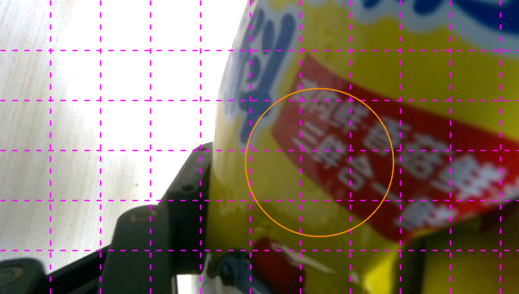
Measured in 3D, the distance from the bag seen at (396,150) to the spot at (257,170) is 2.8 centimeters.
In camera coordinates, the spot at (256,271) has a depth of 6.6 centimeters.
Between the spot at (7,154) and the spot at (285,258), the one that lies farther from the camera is the spot at (7,154).
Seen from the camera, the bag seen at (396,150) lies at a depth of 4.8 centimeters.
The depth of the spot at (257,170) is 6.4 centimeters.
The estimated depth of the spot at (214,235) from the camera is 7.7 centimeters.
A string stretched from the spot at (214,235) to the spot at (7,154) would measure 11.0 centimeters.
